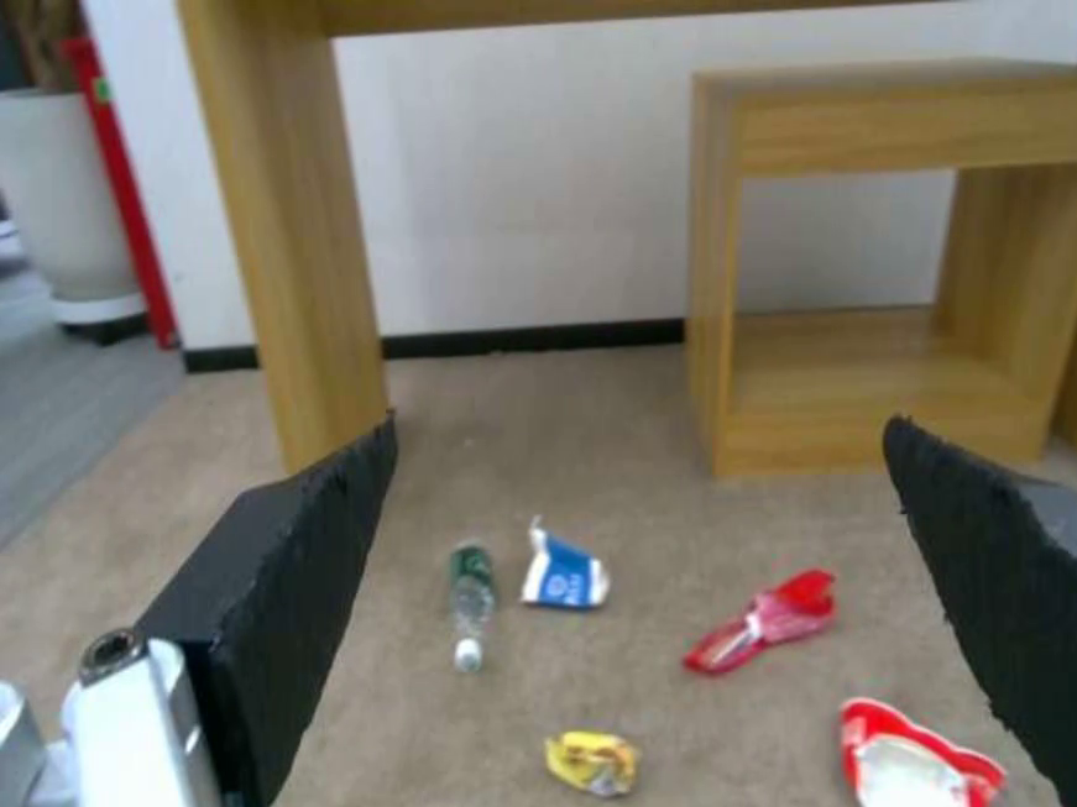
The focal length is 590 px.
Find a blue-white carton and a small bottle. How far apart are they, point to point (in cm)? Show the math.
Blue-white carton: at (563, 577), depth ~ 83.6 cm
Small bottle: at (470, 601), depth ~ 81.4 cm
Offset across the image ~ 12.8 cm
Depth offset = 83.6 - 81.4 = 2.2 cm
Total distance = sqrt(offset across the image**2 + depth offset**2) = sqrt(12.8**2 + 2.2**2) = 13.0 cm
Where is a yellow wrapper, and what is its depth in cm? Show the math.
Position in the image: (594, 760)
Edges: (545, 764), (637, 764)
Span in pixels = 637 - 545 = 92 px
Physical span ~ 10.1 cm
Distance from the camera = focal length * physical span / span in pixels = 590 * 10.1 / 92 = 64.8 cm
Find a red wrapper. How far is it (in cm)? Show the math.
Position in the image: (764, 618)
Edges: (684, 662), (831, 592)
Span in pixels = sqrt((831 - 684)**2 + (662 - 592)**2) = 163 px
Physical span ~ 21.4 cm
Distance from the camera = focal length * physical span / span in pixels = 590 * 21.4 / 163 = 77.5 cm
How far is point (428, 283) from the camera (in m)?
1.43
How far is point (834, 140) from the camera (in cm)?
87.1
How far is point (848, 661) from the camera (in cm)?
75.2
